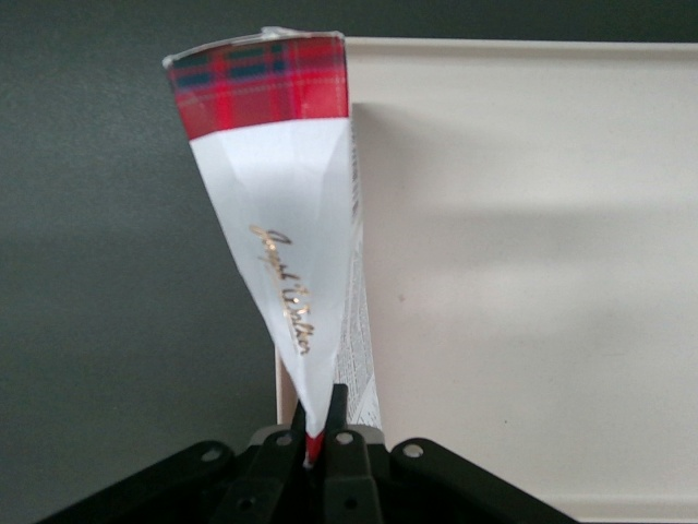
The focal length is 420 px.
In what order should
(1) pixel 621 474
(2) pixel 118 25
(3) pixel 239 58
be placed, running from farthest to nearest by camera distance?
(1) pixel 621 474, (2) pixel 118 25, (3) pixel 239 58

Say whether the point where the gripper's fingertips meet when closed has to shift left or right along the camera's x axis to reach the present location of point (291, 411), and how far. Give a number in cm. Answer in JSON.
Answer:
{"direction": "left", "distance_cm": 2.3}

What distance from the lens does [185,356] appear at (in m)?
0.24

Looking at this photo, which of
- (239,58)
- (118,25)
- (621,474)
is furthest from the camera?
(621,474)

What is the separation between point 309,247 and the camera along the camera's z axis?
0.379 ft

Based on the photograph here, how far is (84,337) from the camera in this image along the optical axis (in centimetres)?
24.1

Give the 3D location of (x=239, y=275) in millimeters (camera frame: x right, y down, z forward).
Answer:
(-62, 4, 234)

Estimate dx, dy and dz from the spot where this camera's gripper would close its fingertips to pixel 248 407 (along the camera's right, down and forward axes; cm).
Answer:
(-5.0, 3.1, 8.8)

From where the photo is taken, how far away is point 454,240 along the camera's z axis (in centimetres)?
22.9

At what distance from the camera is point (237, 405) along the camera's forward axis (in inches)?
9.89

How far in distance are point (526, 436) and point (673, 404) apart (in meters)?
0.09

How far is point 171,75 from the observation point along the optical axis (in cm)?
10.8

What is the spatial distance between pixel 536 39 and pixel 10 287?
0.31m

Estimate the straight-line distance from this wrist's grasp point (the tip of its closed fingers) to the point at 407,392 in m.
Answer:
0.10

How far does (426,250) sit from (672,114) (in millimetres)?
142

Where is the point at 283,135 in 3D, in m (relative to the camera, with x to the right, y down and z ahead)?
(-0.018, -0.034, 0.110)

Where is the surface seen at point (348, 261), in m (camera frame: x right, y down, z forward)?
(-0.001, -0.002, 0.125)

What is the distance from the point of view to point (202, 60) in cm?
10.6

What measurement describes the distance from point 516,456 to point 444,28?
0.24 m

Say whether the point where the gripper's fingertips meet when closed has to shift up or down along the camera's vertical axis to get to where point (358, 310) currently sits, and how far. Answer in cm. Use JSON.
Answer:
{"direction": "up", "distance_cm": 3.0}

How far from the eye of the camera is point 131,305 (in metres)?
0.24

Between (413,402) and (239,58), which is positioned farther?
(413,402)

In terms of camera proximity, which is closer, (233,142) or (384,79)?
(233,142)

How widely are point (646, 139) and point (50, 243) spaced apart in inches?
12.67

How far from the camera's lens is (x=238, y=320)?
0.24m

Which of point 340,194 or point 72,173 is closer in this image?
point 340,194

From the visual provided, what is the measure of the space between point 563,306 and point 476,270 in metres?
0.06
